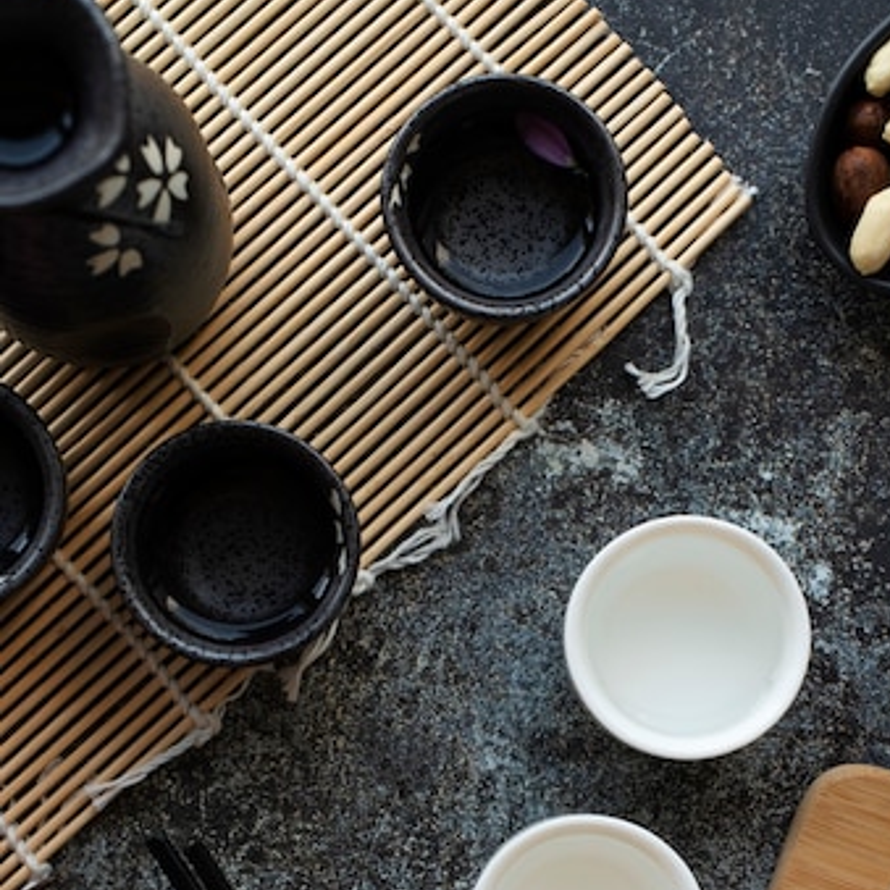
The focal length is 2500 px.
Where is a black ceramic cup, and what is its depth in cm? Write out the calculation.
Pixel: (234, 544)
Opposite edges: (137, 468), (334, 623)
Apparent size = sqrt((334 - 137)**2 + (623 - 468)**2) = 251 px
Physical size ~ 5.1 cm
Depth = focal length * physical size / apparent size = 2500 * 5.1 / 251 = 50.8 cm
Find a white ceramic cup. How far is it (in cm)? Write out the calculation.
Pixel: (686, 636)
Opposite edges: (565, 647), (809, 628)
Apparent size = sqrt((809 - 565)**2 + (647 - 628)**2) = 245 px
Physical size ~ 5.1 cm
Depth = focal length * physical size / apparent size = 2500 * 5.1 / 245 = 52.0 cm
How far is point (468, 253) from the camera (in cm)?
52.0
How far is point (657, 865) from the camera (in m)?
0.509
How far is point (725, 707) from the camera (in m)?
0.517
